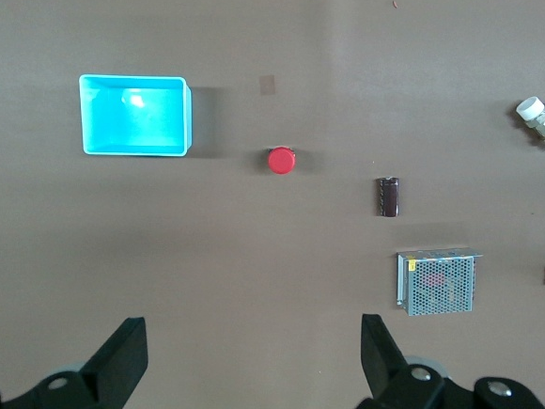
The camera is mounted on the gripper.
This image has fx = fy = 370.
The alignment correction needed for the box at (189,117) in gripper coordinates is 5 inches left and 5 inches up.
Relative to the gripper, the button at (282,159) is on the right.
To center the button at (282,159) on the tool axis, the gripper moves 1 inch right and 3 inches up.
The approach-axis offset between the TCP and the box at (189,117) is 16 inches.
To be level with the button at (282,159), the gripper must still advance 14 inches.
